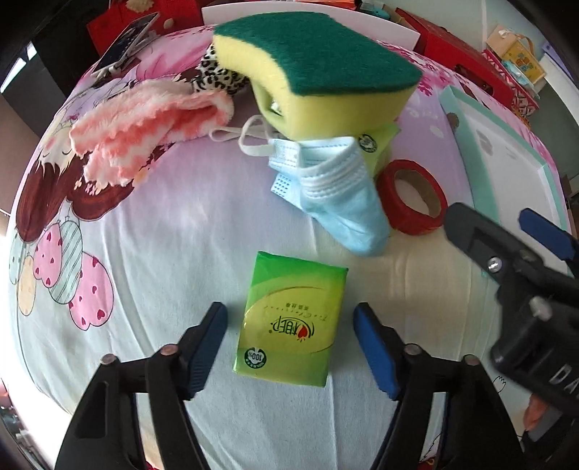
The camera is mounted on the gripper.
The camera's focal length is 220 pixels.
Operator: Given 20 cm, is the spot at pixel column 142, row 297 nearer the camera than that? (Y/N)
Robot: Y.
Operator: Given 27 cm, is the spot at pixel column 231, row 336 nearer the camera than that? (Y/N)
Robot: Y.
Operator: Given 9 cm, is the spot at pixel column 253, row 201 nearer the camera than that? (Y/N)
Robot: N.
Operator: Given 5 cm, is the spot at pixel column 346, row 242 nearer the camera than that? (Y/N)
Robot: N.
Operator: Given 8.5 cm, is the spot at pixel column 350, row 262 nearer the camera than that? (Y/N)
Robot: N.
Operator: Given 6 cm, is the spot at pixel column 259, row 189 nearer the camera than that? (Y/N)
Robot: N.
